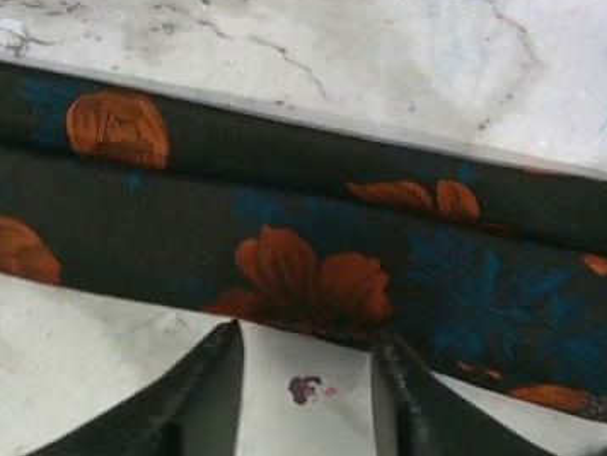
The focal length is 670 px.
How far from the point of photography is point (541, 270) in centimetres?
13.8

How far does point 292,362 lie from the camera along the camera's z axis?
16.6 centimetres

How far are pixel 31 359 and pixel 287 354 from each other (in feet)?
0.22

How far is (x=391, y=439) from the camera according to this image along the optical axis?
0.10 metres

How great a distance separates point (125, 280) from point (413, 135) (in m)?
0.07

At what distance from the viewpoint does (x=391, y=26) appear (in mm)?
135

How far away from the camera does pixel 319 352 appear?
16.4cm

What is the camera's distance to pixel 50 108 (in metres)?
0.14

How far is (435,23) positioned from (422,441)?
0.281 ft

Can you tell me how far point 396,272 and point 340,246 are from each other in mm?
13

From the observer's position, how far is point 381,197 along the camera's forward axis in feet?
0.47

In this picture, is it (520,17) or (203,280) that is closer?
(520,17)

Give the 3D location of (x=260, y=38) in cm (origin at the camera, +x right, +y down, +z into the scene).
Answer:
(-0.9, -3.9, 13.9)

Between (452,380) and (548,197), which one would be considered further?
(452,380)

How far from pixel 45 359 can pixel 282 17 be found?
106 mm

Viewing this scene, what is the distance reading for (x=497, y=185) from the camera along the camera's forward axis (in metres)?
0.14

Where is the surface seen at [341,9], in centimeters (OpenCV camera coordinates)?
(0.8, -4.3, 13.5)

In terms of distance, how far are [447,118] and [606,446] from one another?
9.4 cm

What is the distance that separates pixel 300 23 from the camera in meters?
0.14

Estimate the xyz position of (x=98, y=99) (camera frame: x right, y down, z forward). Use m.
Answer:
(-0.043, -0.027, 0.144)
